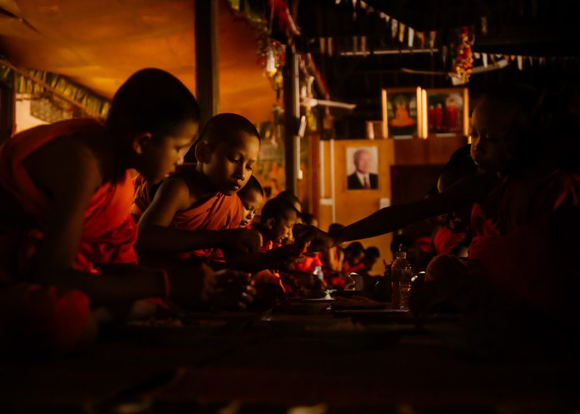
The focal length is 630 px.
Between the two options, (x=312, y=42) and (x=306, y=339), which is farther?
(x=312, y=42)

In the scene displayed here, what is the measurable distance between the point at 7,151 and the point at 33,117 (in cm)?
620

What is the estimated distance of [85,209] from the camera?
1.42 m

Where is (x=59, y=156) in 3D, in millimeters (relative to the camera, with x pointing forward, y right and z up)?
(1444, -527, 117)

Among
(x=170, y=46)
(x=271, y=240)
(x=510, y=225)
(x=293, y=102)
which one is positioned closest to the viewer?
(x=510, y=225)

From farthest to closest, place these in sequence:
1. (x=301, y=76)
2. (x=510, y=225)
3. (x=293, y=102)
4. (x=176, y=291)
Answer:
(x=301, y=76)
(x=293, y=102)
(x=510, y=225)
(x=176, y=291)

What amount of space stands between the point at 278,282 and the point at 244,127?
0.93m

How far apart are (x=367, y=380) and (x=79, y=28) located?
202 inches

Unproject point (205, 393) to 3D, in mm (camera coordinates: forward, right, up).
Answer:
(952, -128, -282)

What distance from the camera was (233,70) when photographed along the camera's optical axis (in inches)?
274

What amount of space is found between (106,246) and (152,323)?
16.1 inches

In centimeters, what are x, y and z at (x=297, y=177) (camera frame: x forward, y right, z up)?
(902, 11, 42)

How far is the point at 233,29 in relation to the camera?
583 cm

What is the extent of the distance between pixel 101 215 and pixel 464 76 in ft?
29.7

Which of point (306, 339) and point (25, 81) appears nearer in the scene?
point (306, 339)

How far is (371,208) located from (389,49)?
2735 millimetres

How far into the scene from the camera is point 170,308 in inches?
88.9

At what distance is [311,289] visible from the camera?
352 cm

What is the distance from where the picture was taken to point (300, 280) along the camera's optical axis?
11.4ft

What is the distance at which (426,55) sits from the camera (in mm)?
12031

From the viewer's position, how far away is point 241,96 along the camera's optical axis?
8.28m

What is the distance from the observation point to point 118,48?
6012 millimetres

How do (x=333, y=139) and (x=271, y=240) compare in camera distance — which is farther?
(x=333, y=139)
